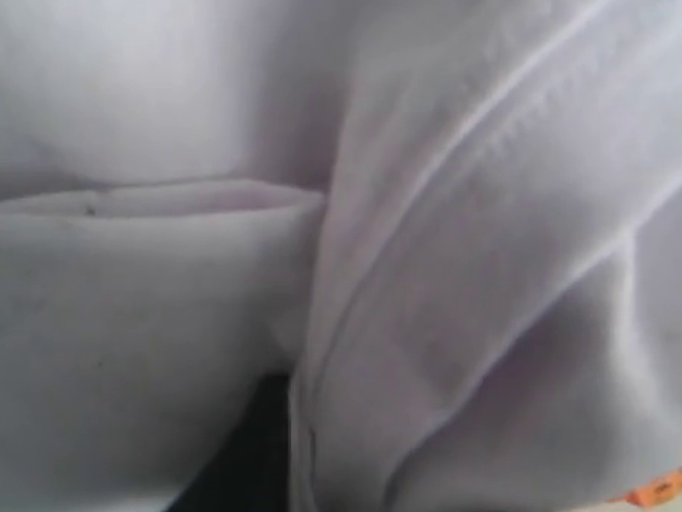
* **deeper of pixel (317, 457) and pixel (249, 403):** pixel (249, 403)
* **camera-to-pixel (454, 433) distance (centimetres):** 8.5
* **estimated depth of pixel (117, 430) (centimetres):** 9.5
* **pixel (61, 463) distance to camera (centimetres):** 9.3
* **pixel (60, 424) depth from viewpoint (centimetres):** 9.2
